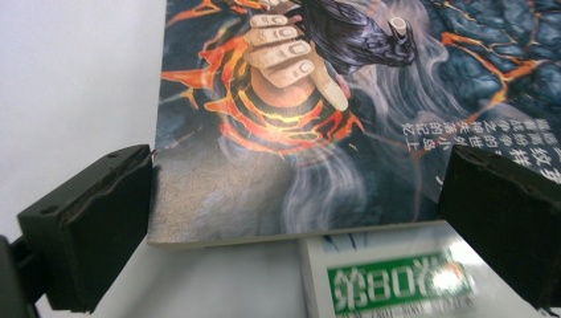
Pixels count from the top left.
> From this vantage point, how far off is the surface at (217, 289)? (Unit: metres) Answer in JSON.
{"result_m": 0.10}
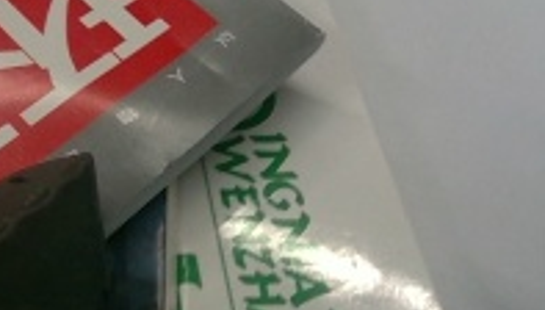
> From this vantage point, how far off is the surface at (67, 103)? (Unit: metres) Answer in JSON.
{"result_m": 0.10}
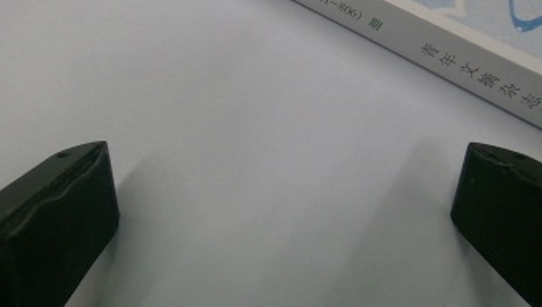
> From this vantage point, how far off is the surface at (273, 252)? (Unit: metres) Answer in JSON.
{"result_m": 0.09}
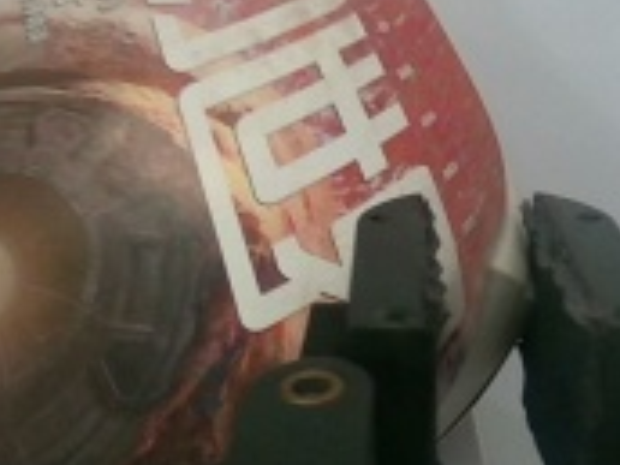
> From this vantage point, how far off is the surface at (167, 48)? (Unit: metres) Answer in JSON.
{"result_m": 0.17}
